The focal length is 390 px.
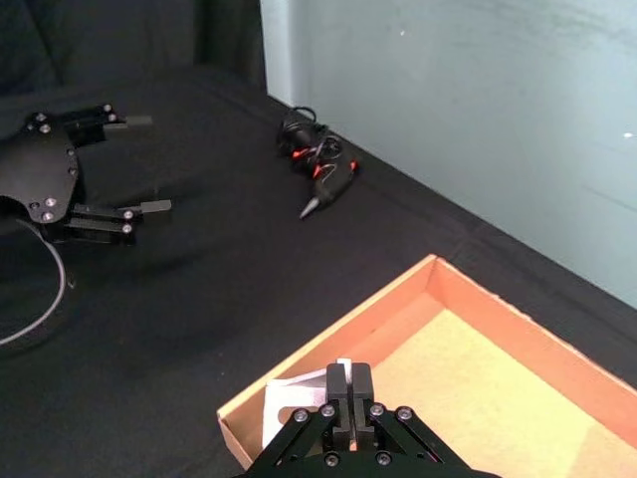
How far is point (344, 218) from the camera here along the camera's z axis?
1.329ft

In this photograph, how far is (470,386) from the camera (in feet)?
0.904

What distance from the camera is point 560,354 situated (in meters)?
0.265

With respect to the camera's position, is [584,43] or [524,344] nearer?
[524,344]

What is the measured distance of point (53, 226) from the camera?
224mm

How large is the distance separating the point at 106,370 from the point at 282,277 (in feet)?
0.482

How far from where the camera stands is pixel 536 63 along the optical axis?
0.557m

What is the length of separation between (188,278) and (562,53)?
56.3 cm

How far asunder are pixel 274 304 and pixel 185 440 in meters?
0.117

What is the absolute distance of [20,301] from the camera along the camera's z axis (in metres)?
0.298

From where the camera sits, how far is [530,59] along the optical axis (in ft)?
1.843

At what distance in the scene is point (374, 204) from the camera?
426 millimetres

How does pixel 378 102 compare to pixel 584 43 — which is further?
pixel 378 102

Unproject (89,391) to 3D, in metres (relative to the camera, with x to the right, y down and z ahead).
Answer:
(-0.149, 0.099, 0.252)

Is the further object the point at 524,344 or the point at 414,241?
the point at 414,241

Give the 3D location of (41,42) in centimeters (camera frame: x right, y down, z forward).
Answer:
(-44.6, -31.9, 62.7)

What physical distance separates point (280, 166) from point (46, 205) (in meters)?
0.276

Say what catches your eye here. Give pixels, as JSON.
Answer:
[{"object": "angle iron", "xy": [294, 403]}]
